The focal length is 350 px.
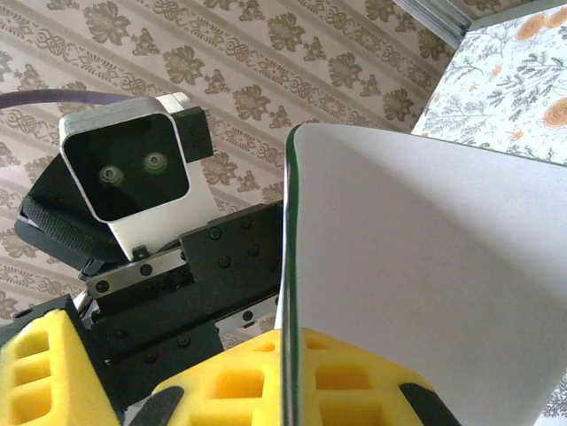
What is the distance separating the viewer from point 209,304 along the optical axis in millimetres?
174

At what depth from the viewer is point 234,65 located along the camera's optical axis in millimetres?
633

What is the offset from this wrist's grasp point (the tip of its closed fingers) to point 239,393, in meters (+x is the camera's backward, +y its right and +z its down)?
(0.022, -0.011, 0.002)

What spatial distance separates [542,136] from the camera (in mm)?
408

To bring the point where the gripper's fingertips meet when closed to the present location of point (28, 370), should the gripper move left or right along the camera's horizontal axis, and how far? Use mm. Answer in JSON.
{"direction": "left", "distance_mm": 82}

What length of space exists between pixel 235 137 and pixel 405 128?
36.3cm

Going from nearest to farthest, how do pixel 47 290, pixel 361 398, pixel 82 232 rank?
1. pixel 361 398
2. pixel 82 232
3. pixel 47 290

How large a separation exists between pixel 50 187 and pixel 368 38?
25.56 inches

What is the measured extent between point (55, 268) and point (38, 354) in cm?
66.8

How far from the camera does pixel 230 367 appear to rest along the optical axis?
0.232 feet

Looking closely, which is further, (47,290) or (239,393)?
(47,290)

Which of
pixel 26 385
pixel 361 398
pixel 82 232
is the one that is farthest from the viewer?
pixel 82 232

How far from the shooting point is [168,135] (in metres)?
0.142

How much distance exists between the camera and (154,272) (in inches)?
6.62

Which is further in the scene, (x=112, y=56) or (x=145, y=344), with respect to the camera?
(x=112, y=56)

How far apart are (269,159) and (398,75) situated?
0.315 meters

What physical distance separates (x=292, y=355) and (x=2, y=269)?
0.788 m

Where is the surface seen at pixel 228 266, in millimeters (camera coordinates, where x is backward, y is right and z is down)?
(-174, -29, 27)

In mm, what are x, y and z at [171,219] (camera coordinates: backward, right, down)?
(-170, -56, 3)

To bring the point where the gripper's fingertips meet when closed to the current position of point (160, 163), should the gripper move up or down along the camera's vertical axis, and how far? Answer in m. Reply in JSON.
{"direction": "up", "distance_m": 0.056}

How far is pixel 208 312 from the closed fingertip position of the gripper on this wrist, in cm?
9.2

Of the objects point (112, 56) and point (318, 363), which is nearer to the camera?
point (318, 363)

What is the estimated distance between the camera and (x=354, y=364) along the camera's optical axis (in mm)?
71

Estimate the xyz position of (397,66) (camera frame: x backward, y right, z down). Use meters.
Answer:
(-0.700, 0.226, -0.298)

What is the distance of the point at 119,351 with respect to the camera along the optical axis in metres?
0.159

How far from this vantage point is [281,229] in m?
0.180

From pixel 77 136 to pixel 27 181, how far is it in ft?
2.038
